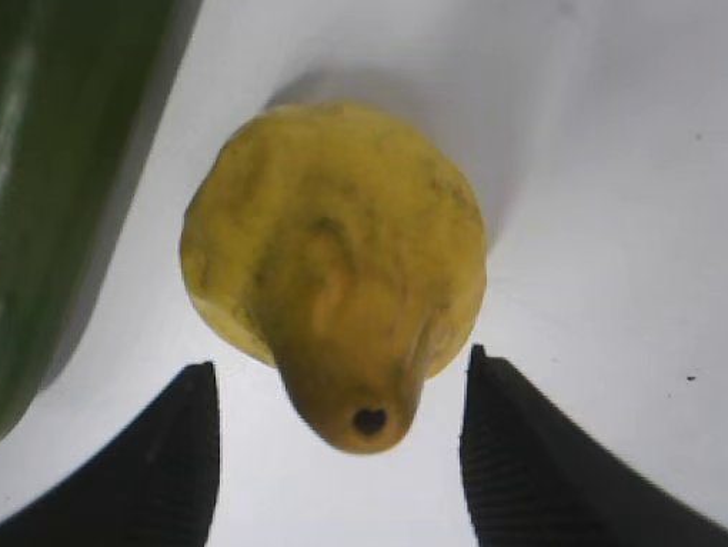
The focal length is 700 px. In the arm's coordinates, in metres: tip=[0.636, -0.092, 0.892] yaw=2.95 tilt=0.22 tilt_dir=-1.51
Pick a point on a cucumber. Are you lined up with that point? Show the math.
Cucumber: at (60, 24)
Going straight down, the gripper lands at: (340, 404)
Error right in the picture ≈ -0.067 m
Error up in the picture ≈ 0.069 m
Picture right, in the arm's axes = (cos(yaw), sin(yaw)) = (cos(2.95), sin(2.95)) = (-0.982, 0.190)
Picture up, in the arm's axes = (-sin(yaw), cos(yaw)) = (-0.190, -0.982)
Move = error right × picture right + error up × picture up = -0.067 × (-0.982, 0.190) + 0.069 × (-0.190, -0.982) = (0.053, -0.080) m
Target = tip + move = (0.636, -0.092) + (0.053, -0.080) = (0.689, -0.172) m
Distance to move = √(0.053² + (-0.080)²) = 0.096 m
Lined up (within 0.02 m)? 0.096 ≥ 0.02, so no
